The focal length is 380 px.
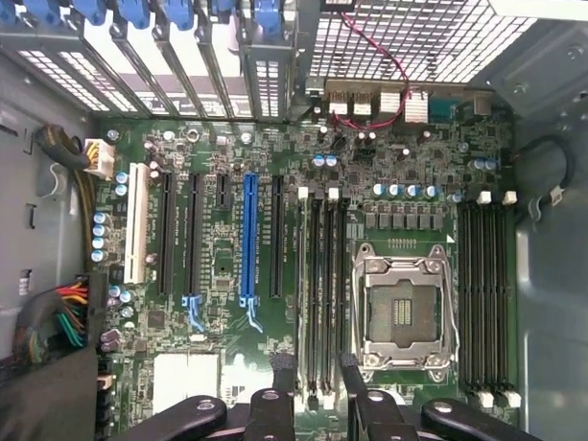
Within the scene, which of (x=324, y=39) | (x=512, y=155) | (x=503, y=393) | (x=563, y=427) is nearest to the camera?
(x=324, y=39)

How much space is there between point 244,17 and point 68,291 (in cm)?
19.4

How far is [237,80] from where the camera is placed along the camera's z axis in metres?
0.225

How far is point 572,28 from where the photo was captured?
7.19 inches

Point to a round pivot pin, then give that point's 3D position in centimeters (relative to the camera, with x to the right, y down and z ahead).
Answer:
(204, 407), at (-2.3, 4.8, 9.6)

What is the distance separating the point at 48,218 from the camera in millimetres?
240

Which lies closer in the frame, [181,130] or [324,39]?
[324,39]

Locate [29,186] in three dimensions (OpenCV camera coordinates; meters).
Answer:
(-0.156, -0.020, 0.221)

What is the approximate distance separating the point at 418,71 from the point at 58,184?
0.244 m

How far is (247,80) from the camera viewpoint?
0.224 m

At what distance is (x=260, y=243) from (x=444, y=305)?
5.79 inches

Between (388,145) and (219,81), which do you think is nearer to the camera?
(219,81)

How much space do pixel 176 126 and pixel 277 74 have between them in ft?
0.366

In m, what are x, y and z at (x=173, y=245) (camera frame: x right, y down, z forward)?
(-0.090, 0.019, 0.281)

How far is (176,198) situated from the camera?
0.937ft

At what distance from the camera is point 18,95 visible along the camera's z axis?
0.209 m

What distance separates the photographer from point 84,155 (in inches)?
9.61

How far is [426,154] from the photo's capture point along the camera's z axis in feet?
0.976
